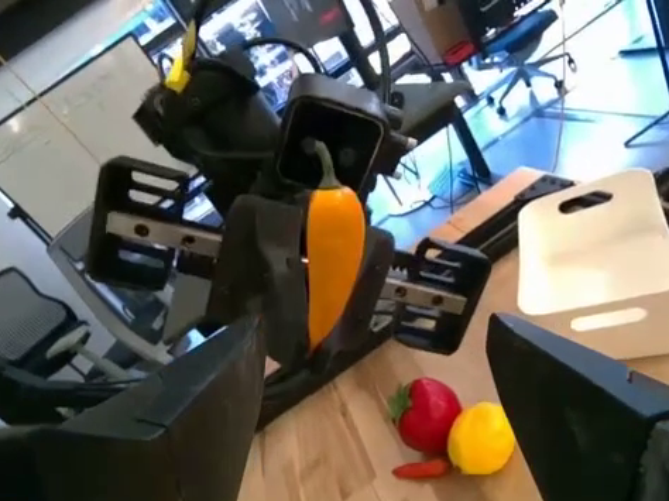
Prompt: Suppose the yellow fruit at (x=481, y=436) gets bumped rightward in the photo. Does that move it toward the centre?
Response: No.

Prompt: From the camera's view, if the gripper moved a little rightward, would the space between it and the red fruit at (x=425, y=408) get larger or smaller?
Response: Smaller.

